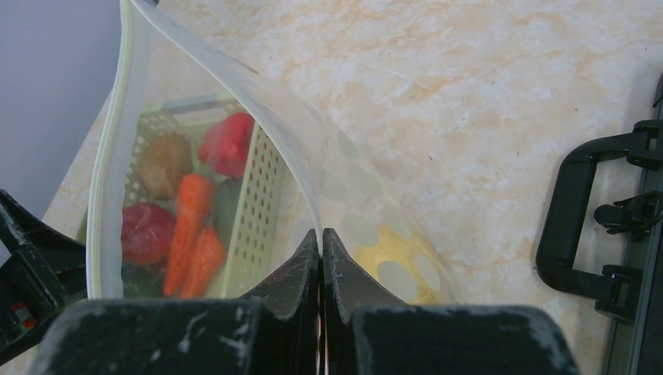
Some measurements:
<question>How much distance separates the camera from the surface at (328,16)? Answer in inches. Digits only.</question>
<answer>19.6</answer>
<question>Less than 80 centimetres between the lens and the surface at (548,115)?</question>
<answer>yes</answer>
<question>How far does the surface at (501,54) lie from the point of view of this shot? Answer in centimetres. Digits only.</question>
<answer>37.9</answer>
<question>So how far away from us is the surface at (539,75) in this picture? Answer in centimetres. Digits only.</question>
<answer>35.5</answer>
